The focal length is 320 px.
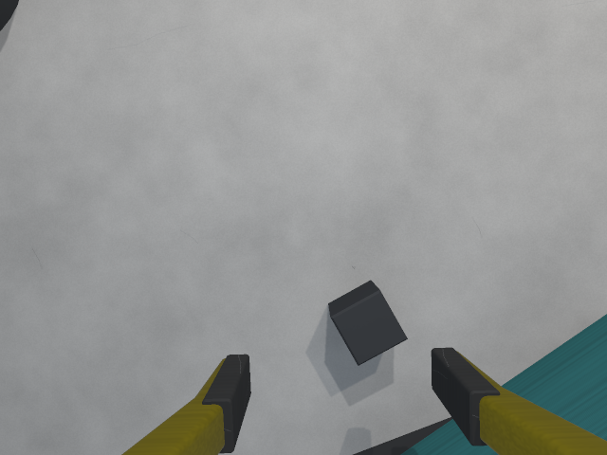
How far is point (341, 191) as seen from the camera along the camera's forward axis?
17.2 centimetres

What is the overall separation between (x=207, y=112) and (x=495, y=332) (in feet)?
0.632

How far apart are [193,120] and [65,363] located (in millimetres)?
151

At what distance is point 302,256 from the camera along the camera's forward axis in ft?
0.569

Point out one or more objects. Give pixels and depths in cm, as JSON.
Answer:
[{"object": "block", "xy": [366, 322], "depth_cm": 14.7}]

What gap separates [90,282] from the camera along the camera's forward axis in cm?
17.8

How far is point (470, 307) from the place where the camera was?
0.561 feet

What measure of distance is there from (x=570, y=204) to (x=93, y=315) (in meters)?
0.262

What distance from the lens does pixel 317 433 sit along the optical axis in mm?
175

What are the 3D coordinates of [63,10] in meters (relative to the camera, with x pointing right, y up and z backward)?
(-0.130, 0.117, -0.175)

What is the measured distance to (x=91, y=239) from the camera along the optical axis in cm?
17.7

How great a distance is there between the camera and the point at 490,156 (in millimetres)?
169

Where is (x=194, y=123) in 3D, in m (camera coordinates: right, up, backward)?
(-0.058, 0.056, -0.174)

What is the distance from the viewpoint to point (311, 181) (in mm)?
172

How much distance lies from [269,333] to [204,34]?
164 millimetres
